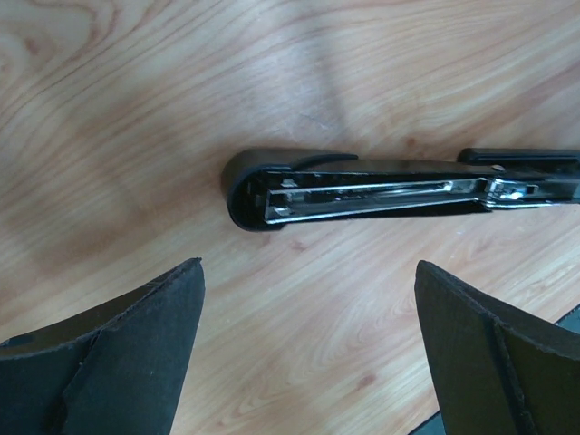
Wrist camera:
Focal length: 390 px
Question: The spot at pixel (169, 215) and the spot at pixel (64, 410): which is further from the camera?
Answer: The spot at pixel (169, 215)

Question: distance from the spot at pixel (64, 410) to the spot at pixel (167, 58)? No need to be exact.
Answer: Approx. 11 cm

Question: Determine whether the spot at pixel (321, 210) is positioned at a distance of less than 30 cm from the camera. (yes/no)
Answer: Yes

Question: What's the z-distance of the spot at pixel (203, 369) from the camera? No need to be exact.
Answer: Approx. 21 cm

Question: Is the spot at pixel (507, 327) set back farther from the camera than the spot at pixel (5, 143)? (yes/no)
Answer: No

